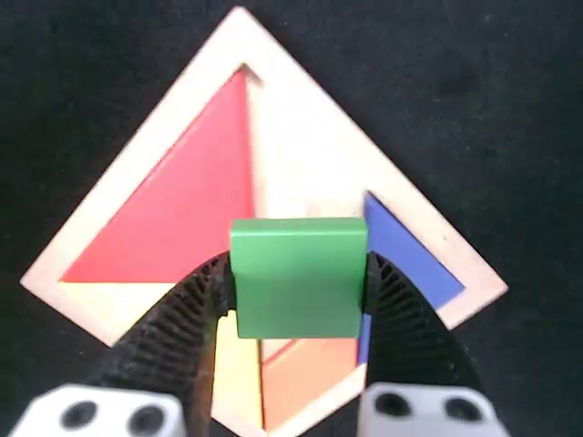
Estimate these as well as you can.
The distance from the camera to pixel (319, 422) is 181 mm.
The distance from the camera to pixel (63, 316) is 159 mm.
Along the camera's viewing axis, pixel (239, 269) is 122 mm out.
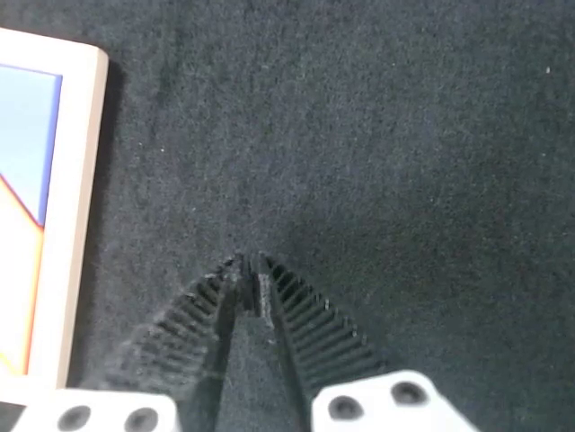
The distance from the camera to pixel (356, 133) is 141 mm.
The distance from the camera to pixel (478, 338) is 147 mm.
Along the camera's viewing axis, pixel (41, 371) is 134 mm out.
